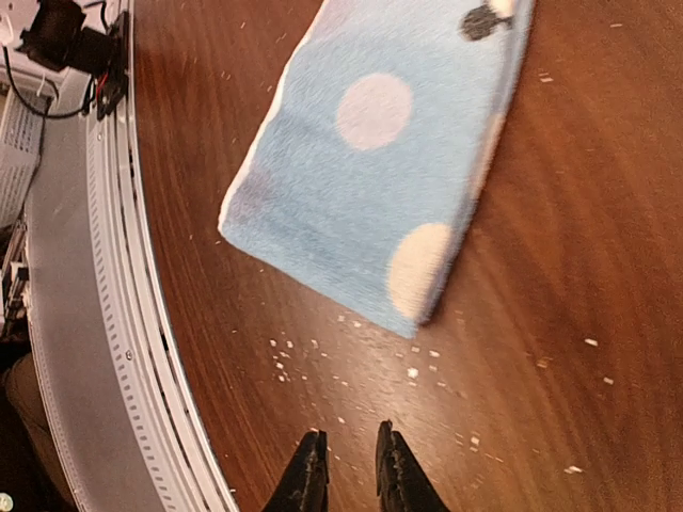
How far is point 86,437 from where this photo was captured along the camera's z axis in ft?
1.242

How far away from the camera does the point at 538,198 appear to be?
154 mm

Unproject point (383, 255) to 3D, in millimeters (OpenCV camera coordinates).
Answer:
(18, 1, 178)

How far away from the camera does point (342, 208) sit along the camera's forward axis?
0.191 m

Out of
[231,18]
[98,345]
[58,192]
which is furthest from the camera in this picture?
[58,192]

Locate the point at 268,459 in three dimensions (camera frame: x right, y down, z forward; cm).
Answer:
(-5.5, 14.4, 22.2)

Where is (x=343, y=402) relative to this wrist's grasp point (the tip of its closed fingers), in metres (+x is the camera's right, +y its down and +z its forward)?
(-0.004, 0.031, 0.105)

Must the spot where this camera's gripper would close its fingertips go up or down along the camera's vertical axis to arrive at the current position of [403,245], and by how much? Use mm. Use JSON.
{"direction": "up", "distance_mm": 58}

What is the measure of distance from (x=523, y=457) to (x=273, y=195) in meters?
0.199

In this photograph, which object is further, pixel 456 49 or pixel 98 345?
pixel 98 345

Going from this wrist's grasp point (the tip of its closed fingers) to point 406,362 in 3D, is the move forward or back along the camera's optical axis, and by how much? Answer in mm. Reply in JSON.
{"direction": "forward", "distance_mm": 89}

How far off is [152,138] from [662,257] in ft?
1.325

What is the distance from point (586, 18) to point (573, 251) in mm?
130

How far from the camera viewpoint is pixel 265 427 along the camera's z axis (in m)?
0.224

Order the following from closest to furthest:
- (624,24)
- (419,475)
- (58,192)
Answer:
(419,475), (624,24), (58,192)

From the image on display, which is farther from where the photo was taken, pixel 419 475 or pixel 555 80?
pixel 555 80

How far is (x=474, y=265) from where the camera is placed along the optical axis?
16.7 cm

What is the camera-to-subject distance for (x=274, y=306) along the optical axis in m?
0.223

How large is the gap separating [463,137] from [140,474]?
43.8 cm

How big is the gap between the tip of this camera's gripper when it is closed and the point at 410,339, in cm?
9.4

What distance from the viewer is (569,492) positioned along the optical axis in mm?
133

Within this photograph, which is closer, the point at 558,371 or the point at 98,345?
the point at 558,371

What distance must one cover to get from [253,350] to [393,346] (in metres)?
0.099

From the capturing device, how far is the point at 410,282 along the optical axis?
6.66 inches

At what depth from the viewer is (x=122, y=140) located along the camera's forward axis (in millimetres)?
345

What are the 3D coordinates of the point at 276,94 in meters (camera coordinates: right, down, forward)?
(-0.046, -0.104, 0.218)
